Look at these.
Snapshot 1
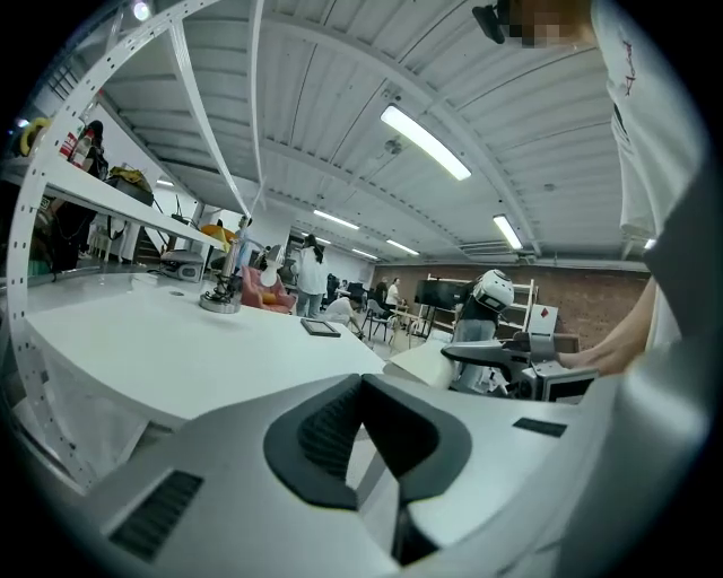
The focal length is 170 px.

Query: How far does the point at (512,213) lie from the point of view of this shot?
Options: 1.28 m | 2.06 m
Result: 2.06 m
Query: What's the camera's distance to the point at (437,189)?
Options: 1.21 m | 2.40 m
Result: 2.40 m
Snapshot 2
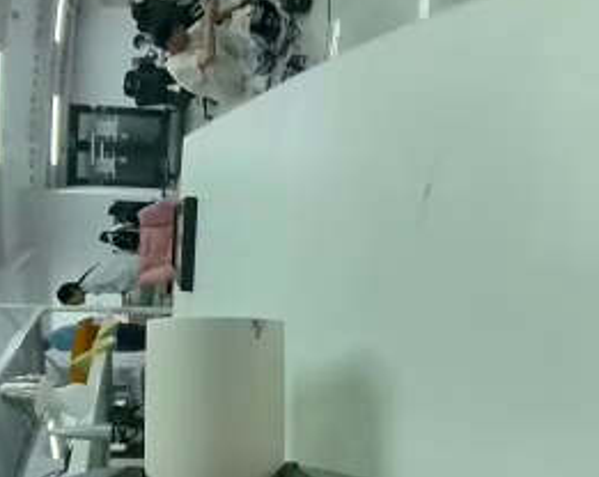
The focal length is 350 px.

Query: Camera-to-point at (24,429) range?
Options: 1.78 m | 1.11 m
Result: 1.11 m
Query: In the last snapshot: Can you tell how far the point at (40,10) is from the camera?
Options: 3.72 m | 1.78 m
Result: 3.72 m
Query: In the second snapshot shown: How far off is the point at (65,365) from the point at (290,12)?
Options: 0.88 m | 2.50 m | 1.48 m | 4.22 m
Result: 2.50 m
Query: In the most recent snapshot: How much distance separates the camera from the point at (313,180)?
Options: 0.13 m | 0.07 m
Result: 0.13 m
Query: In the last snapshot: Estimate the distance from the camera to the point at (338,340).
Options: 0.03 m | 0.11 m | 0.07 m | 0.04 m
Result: 0.11 m
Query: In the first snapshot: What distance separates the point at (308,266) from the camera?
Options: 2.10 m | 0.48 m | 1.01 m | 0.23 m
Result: 2.10 m
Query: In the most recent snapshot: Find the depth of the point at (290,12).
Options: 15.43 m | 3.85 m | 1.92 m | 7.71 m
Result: 1.92 m
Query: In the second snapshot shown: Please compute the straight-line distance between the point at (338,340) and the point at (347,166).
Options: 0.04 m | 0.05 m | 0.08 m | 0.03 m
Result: 0.05 m
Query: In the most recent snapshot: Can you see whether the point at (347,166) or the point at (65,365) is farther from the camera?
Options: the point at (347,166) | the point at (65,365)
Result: the point at (65,365)
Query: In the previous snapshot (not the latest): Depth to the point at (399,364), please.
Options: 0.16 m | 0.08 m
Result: 0.16 m
